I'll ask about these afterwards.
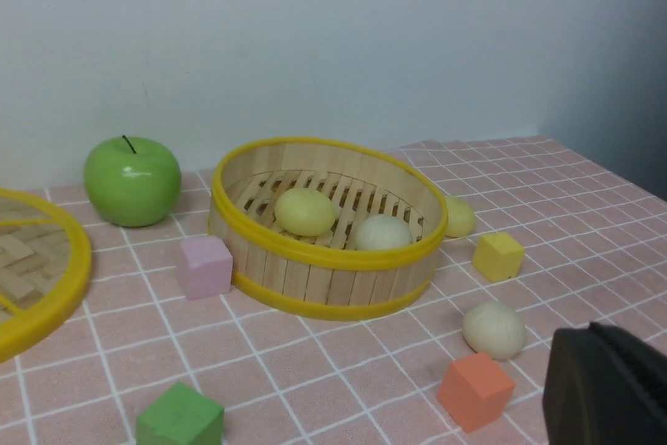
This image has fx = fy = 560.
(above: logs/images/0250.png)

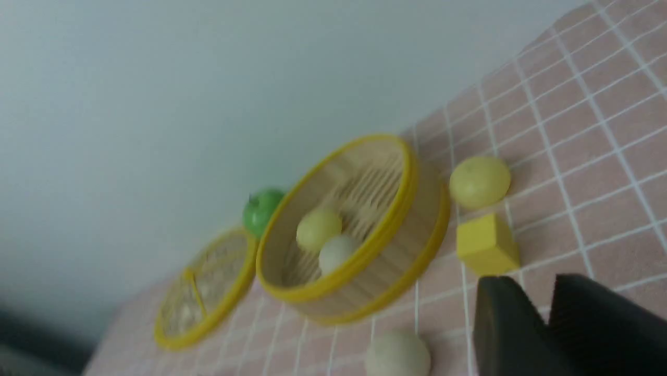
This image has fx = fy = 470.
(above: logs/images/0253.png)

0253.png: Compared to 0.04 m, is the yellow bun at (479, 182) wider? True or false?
true
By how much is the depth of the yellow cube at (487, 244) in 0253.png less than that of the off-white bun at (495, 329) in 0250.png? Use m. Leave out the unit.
0.092
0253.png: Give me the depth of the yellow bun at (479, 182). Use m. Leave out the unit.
0.415
